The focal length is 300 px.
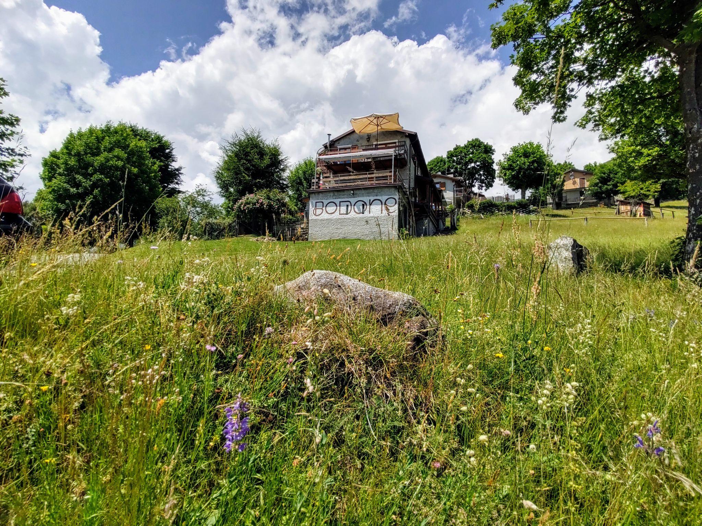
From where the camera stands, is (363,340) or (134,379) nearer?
(134,379)

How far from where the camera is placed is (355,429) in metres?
1.64

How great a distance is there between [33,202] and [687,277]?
42.1 m

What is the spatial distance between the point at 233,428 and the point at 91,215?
3135 centimetres

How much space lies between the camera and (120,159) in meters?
28.9

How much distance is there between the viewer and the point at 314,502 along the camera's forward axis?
1189mm

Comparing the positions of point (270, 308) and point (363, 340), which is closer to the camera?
point (363, 340)

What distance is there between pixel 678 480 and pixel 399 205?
196 inches

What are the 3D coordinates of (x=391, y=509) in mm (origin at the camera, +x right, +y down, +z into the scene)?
(157, 961, 1163)

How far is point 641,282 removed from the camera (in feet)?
13.5

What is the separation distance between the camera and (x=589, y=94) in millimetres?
8383

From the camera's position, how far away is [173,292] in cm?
240

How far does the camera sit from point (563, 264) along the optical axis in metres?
5.43

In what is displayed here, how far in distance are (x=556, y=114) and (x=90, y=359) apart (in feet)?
10.3

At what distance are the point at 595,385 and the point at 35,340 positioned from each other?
3348 millimetres

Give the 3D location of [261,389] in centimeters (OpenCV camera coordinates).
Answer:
(-53, 75, 176)

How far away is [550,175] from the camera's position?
233cm

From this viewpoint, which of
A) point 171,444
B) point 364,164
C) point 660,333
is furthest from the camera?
point 364,164

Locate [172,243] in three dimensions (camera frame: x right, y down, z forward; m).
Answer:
(-1.93, -0.21, 3.25)

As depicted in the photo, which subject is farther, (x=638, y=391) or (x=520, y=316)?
(x=520, y=316)

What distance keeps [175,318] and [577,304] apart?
3.59 m

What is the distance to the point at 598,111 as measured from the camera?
8656 mm

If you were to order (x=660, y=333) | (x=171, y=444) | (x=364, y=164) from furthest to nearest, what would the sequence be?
(x=364, y=164) → (x=660, y=333) → (x=171, y=444)
